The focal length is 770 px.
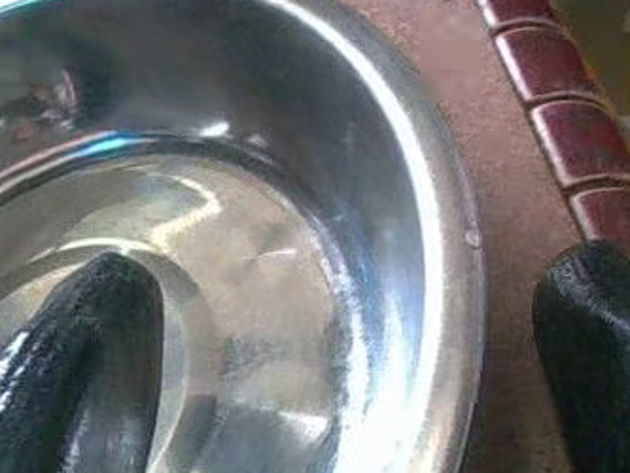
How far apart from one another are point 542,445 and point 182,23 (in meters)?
0.095

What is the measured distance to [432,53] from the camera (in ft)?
0.487

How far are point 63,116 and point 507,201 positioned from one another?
0.309ft

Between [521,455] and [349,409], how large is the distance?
0.086 ft

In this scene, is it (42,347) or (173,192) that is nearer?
(42,347)

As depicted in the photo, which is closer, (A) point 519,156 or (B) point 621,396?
(B) point 621,396

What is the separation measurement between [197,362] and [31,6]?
0.250 ft

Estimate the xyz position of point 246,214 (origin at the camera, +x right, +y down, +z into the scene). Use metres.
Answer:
(-0.013, -0.004, 0.142)

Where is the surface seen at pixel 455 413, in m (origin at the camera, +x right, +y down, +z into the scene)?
(0.014, 0.017, 0.075)

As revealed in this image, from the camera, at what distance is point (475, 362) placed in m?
0.078

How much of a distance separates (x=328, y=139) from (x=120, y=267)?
4.5cm

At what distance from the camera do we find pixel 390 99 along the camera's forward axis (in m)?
0.106

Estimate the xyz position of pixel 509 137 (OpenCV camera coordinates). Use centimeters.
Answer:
(3.3, -1.7, 13.1)

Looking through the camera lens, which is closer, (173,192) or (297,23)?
(297,23)

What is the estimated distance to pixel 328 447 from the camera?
0.373 feet

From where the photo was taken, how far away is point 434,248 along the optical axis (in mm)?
88

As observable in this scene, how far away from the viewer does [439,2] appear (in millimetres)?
155

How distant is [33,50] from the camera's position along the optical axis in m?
0.152

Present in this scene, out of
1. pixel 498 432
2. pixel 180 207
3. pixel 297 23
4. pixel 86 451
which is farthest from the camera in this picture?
pixel 180 207

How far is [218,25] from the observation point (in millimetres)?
136

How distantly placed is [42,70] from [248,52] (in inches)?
1.93

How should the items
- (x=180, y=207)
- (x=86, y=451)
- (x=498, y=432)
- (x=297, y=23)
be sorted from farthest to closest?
(x=180, y=207) → (x=297, y=23) → (x=498, y=432) → (x=86, y=451)

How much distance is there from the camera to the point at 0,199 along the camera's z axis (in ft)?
0.537
